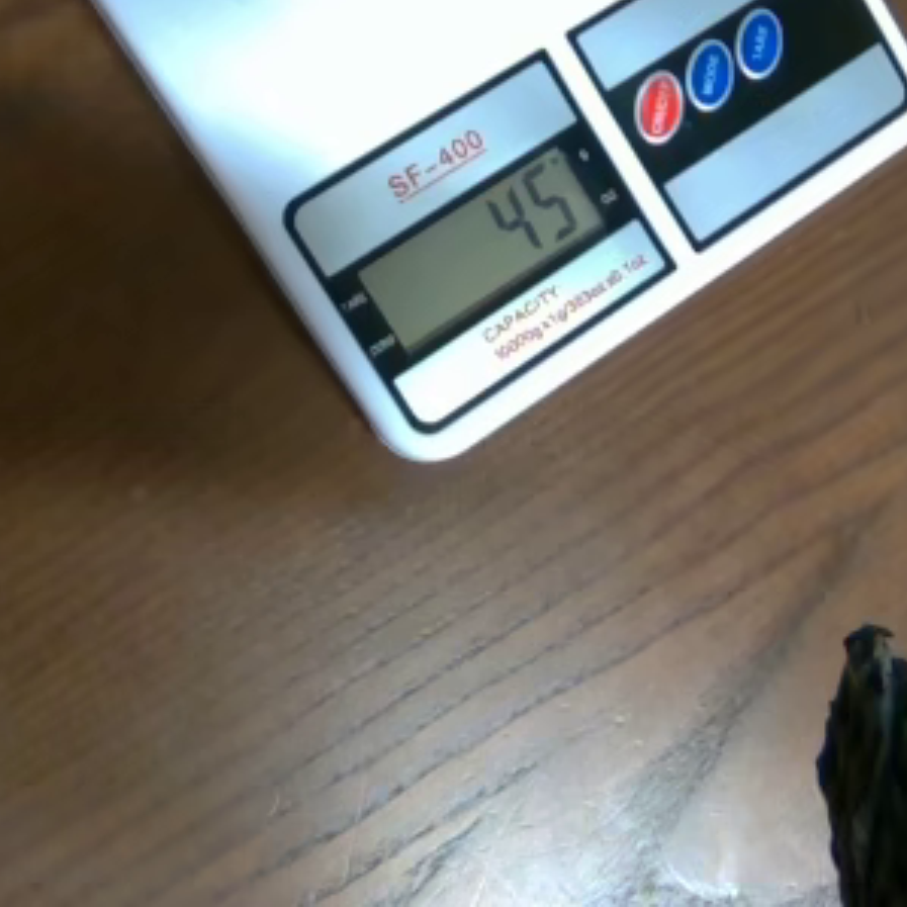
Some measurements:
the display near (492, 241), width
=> 0.8 inches
